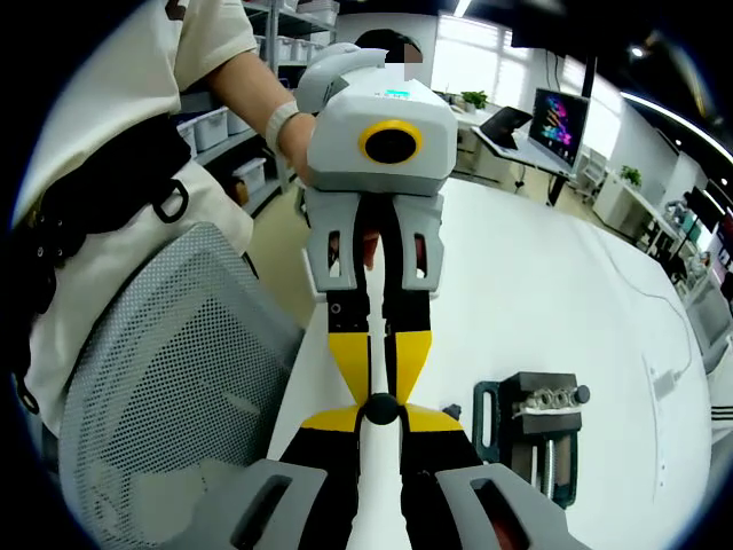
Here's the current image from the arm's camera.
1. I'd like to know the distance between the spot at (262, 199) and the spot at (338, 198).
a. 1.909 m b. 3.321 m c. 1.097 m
a. 1.909 m
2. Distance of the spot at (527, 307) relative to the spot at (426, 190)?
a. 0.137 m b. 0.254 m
b. 0.254 m
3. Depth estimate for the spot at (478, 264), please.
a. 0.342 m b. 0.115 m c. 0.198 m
a. 0.342 m
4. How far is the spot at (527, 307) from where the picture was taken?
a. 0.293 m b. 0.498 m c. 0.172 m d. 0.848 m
a. 0.293 m
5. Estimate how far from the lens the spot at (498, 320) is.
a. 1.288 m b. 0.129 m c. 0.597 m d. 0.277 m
d. 0.277 m
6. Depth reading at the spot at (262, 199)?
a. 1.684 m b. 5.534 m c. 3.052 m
a. 1.684 m
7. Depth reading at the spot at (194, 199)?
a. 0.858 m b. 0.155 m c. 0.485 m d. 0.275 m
b. 0.155 m
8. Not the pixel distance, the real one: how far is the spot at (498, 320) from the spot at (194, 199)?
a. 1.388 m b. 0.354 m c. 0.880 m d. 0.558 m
b. 0.354 m
